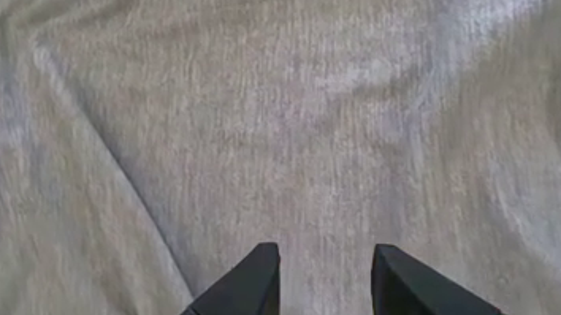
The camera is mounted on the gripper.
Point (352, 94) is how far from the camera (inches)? Its depth is about 9.5 in.
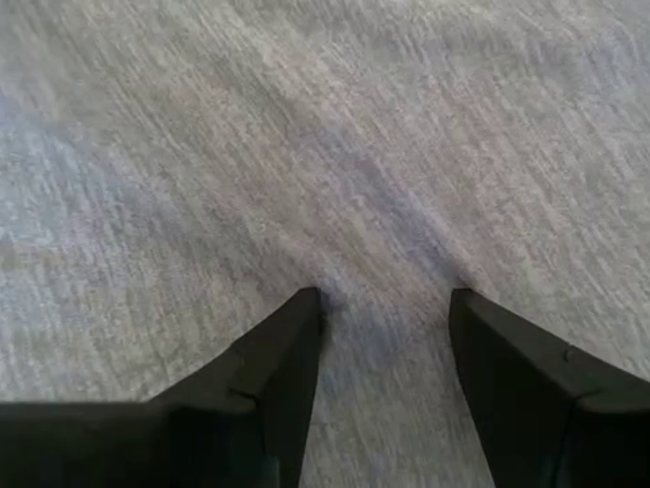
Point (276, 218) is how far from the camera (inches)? Its depth is about 4.3 in.
